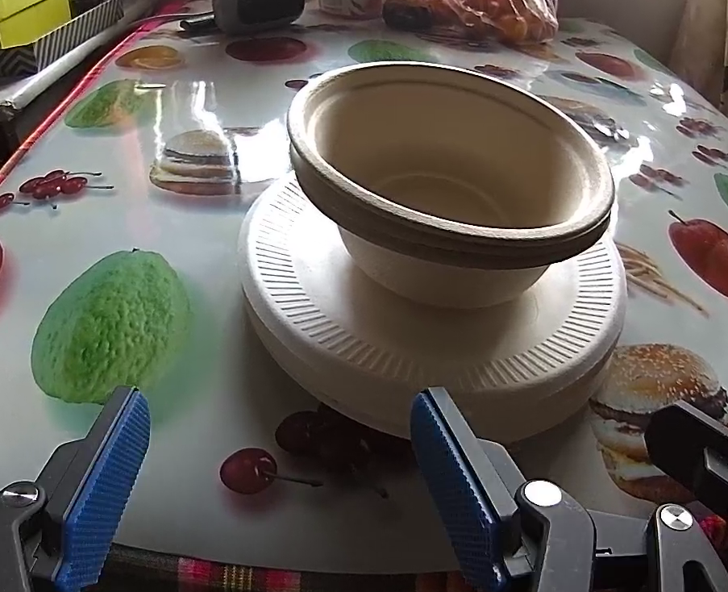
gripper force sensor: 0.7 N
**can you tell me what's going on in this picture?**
a gripper with blue pads is in front of some beige bowls sitting on a stack of white plates, on a table covered with a shiny food-print tablecloth.

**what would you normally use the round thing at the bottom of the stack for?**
serving food

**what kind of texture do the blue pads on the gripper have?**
fine ridges

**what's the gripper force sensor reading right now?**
0.7 N

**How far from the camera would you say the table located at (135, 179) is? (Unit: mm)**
274 millimetres

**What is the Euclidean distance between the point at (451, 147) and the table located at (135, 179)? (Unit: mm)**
187 millimetres

